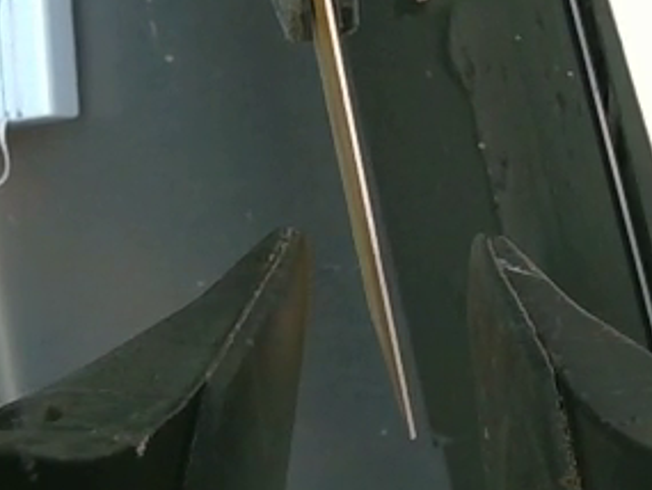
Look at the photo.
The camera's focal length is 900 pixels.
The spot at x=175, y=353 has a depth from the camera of 95 millimetres.
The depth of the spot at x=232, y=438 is 96 millimetres.
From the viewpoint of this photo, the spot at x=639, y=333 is 446 millimetres away.
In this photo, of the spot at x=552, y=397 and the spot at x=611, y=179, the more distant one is the spot at x=611, y=179.
